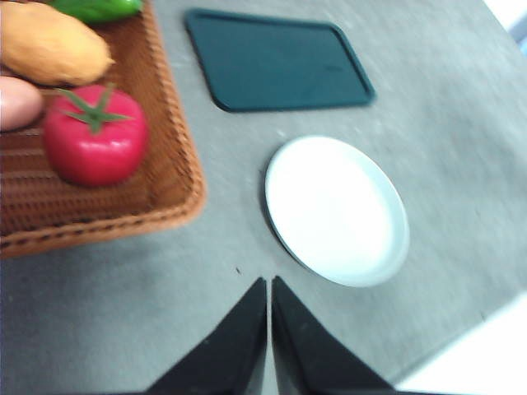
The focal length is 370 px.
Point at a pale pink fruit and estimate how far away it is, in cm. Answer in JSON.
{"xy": [17, 99], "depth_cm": 30.1}
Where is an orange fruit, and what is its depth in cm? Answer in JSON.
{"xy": [51, 45], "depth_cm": 31.4}
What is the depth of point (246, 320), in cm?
9.3
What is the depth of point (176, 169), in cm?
32.8
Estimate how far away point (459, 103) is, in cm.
68.5
